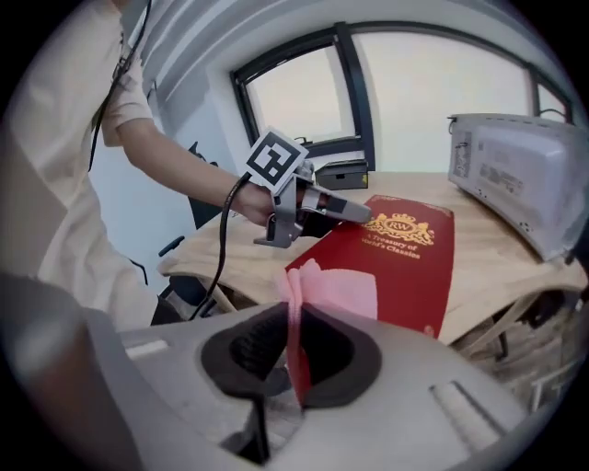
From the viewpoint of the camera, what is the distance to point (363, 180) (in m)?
0.455

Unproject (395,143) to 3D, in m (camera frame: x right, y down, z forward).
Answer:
(0.695, -0.641, 0.746)

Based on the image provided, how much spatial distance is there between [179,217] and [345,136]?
1.515 metres

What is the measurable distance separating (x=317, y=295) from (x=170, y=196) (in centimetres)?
140.0

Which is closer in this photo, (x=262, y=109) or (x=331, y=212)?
(x=331, y=212)

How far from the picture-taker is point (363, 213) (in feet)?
0.614

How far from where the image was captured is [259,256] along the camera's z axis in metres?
0.295

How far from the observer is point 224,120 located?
80.5cm

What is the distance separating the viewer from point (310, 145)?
0.954 metres

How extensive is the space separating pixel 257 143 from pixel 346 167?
0.525 metres

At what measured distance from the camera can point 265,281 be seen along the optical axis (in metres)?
0.230

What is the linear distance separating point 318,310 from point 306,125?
1.236m

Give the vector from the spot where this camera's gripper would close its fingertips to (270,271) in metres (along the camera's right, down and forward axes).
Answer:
(-0.041, 0.015, 0.141)

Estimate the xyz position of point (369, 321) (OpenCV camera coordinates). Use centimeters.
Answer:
(4.5, 5.3, 7.1)

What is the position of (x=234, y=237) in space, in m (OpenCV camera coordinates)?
(-0.189, 0.009, 0.400)

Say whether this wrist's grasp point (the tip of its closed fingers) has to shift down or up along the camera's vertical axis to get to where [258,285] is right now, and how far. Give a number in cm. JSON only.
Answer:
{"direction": "down", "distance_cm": 3.5}

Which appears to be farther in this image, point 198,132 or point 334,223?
point 198,132

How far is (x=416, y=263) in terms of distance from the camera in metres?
0.125

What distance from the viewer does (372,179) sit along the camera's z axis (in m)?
0.542

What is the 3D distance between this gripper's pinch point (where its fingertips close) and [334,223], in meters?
0.152

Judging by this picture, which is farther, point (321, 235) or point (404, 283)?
point (321, 235)

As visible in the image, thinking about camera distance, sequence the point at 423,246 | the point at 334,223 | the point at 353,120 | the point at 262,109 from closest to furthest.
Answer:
the point at 423,246 < the point at 334,223 < the point at 353,120 < the point at 262,109

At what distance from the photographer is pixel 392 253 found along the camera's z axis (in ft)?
0.490

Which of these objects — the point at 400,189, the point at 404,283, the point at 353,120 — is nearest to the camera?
the point at 404,283

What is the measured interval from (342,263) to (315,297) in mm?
66

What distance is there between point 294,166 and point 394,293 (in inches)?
6.63

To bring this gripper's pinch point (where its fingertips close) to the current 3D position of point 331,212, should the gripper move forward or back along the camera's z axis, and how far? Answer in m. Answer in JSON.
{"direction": "forward", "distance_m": 0.074}
